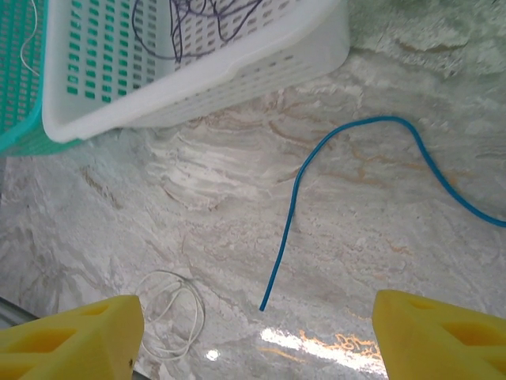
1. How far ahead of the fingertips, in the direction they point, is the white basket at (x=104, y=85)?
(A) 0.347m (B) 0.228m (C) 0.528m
B
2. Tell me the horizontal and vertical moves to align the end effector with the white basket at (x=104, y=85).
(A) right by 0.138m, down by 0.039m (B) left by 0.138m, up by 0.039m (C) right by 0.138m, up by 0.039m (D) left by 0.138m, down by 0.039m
B
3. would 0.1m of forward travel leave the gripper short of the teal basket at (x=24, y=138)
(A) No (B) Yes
B
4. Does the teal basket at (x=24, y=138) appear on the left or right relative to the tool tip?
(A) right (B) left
B
